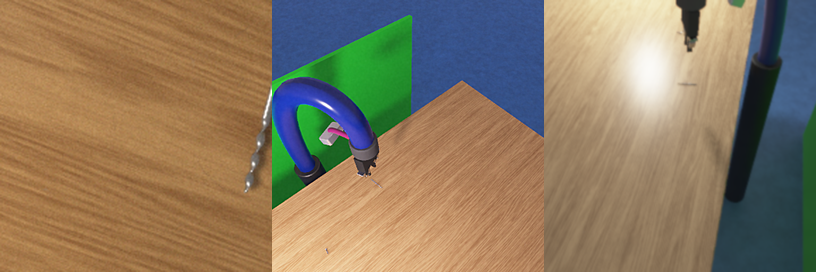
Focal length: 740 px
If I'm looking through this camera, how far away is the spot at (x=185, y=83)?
The camera is 25.0 centimeters from the spot at (x=185, y=83).
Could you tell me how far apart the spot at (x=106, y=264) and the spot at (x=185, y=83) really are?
It's about 7.8 centimeters.
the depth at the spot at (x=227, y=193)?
Depth: 26.5 centimeters.
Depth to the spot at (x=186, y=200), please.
The spot at (x=186, y=200) sits about 26.8 centimeters away.
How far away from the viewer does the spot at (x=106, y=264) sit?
Roughly 28.3 centimeters from the viewpoint.
